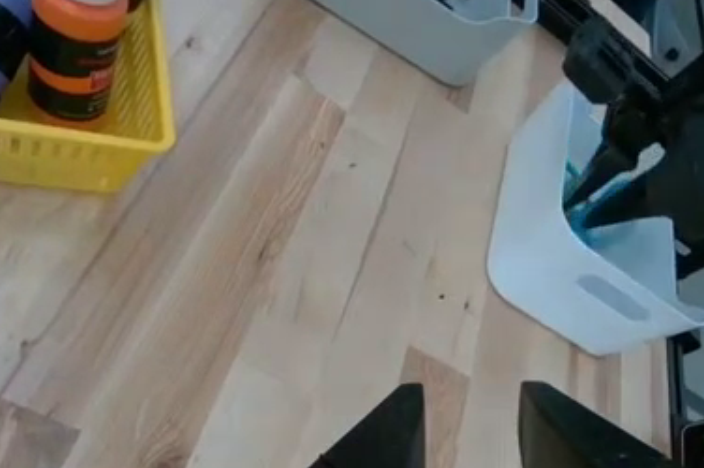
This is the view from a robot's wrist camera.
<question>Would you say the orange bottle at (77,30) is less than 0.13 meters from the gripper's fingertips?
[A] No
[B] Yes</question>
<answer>A</answer>
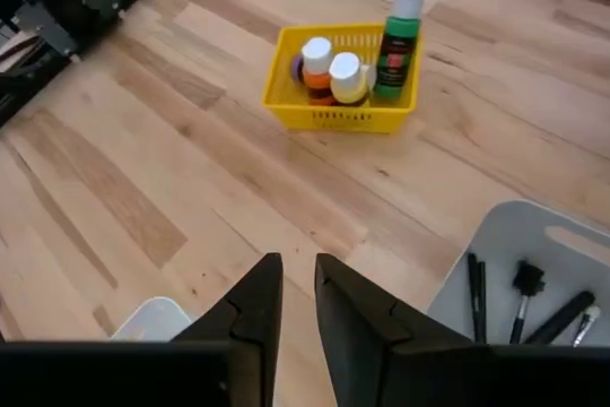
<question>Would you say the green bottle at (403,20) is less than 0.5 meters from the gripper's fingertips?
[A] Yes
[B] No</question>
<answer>A</answer>
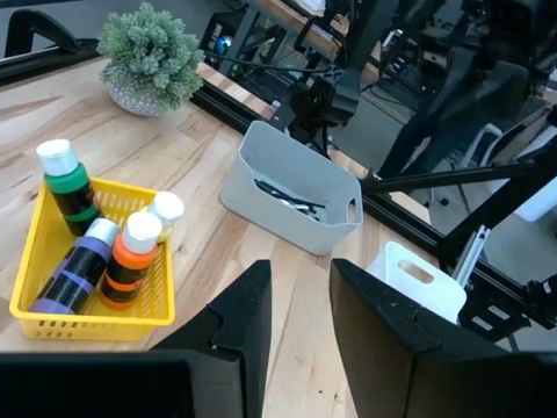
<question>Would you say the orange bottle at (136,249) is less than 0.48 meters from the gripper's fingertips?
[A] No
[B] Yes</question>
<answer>B</answer>
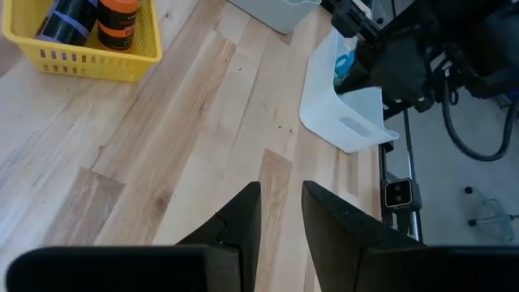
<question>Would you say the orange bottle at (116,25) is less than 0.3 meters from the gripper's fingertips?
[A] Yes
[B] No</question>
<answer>A</answer>
